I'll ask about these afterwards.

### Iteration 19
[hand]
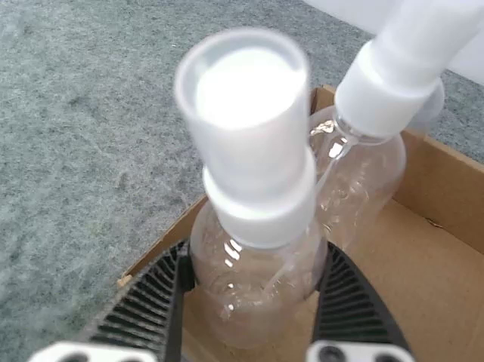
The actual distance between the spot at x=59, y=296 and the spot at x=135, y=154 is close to 117 mm.
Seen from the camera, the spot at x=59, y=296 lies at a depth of 224 mm.
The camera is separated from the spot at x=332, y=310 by 90 mm.

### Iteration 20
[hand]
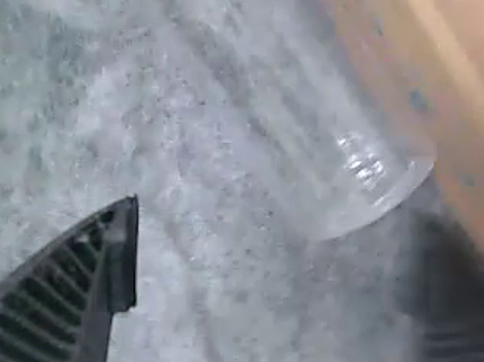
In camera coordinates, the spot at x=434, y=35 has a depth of 151 mm.
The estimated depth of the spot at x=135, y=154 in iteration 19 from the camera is 280 mm.

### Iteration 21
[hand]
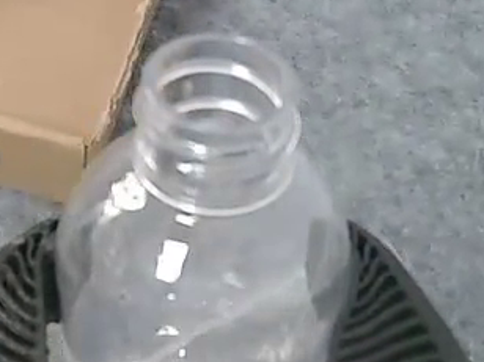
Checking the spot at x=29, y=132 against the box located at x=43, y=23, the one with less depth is the spot at x=29, y=132.
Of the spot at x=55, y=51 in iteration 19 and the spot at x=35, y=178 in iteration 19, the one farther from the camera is the spot at x=55, y=51 in iteration 19.
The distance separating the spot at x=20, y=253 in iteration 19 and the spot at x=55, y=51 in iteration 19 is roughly 203 mm.
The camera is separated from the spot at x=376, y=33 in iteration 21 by 340 mm.
